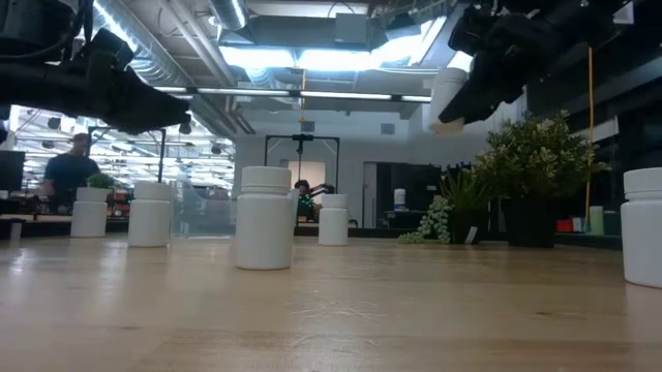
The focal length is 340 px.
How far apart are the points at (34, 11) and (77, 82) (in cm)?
9.2
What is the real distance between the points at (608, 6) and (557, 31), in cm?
8.3
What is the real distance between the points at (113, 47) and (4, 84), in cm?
12.1
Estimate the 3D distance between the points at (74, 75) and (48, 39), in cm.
5.4
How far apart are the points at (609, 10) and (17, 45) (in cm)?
69.8
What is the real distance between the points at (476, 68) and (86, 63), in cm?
41.5
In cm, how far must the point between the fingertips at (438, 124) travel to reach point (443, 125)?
1.9
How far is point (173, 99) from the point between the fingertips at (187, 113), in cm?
3.7
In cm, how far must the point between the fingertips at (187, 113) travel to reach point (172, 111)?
3.8
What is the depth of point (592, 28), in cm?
38.1
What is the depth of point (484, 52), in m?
0.416
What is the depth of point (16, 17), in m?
0.391
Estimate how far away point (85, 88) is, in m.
0.352
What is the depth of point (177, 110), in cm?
43.8
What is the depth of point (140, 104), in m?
0.414
